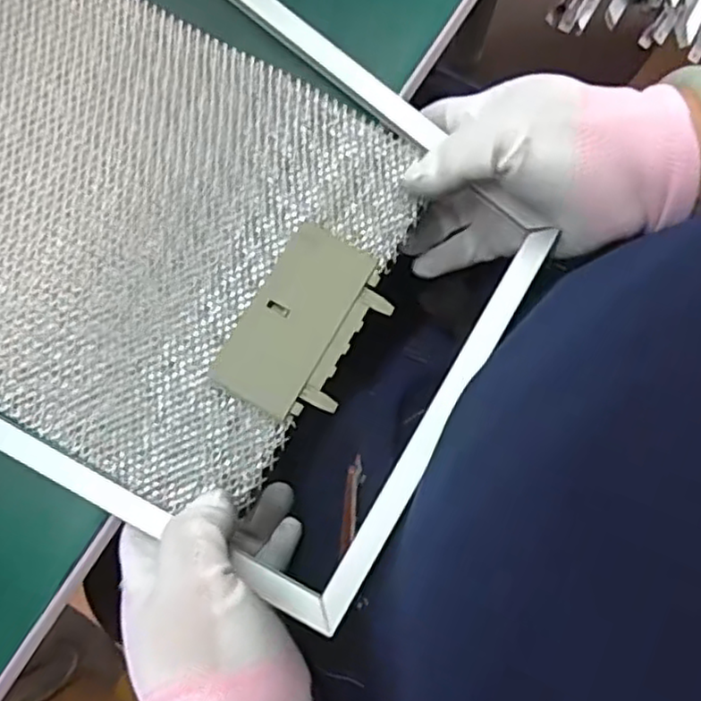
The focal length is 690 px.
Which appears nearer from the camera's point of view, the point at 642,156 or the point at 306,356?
the point at 642,156

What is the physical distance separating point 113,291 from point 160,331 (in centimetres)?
3.0

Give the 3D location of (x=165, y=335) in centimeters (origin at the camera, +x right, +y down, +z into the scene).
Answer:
(-8.5, -0.7, 31.9)

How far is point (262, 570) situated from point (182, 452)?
0.062 meters

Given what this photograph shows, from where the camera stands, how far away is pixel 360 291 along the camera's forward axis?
31.8 centimetres

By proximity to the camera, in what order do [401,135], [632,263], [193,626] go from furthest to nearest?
[401,135] → [632,263] → [193,626]

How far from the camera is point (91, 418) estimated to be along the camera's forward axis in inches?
12.10

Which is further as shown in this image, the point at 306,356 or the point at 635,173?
the point at 306,356

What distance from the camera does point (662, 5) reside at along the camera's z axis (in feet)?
1.755

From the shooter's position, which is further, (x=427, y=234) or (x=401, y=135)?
(x=427, y=234)

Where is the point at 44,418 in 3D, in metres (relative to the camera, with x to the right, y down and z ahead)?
(-0.135, 0.030, 0.304)

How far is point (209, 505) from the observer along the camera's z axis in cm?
28.2

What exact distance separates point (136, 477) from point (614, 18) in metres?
0.503

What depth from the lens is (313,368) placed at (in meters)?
0.312

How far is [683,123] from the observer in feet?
0.898

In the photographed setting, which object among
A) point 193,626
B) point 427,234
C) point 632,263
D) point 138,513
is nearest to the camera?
point 193,626

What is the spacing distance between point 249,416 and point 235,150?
0.419 feet

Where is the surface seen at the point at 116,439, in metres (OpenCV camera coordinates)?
(-0.104, 0.039, 0.306)

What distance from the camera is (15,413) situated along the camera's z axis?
303 mm

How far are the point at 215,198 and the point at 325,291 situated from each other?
0.230ft

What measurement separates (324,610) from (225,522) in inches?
2.21

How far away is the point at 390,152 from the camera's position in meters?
0.330

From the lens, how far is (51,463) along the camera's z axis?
30.0 centimetres
